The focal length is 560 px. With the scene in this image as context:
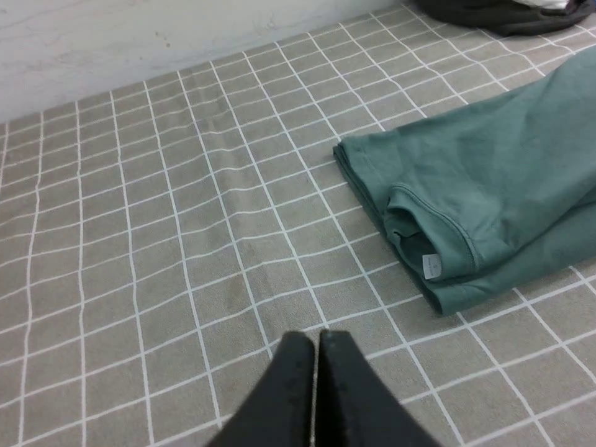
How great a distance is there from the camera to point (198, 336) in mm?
440

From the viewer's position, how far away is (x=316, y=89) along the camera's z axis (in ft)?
2.18

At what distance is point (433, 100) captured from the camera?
60.4cm

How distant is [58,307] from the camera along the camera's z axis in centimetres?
49.3

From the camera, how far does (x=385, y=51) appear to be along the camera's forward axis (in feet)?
2.30

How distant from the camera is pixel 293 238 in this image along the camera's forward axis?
1.634ft

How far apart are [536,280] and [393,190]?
129mm

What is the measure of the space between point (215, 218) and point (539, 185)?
11.27 inches

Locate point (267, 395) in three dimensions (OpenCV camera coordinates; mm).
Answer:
(-5, 27, 87)

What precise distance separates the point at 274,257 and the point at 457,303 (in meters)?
0.16

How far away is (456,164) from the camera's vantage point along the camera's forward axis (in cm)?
47.7

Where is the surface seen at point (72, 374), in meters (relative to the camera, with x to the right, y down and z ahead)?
(-0.175, 0.117, 0.438)

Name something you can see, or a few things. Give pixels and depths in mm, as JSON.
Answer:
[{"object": "collar", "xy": [433, 223], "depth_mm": 425}]

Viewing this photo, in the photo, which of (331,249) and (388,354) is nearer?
(388,354)

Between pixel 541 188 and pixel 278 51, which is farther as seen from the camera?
pixel 278 51

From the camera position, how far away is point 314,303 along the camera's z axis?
0.44 metres

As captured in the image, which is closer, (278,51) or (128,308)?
(128,308)

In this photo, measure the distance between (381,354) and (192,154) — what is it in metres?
0.33
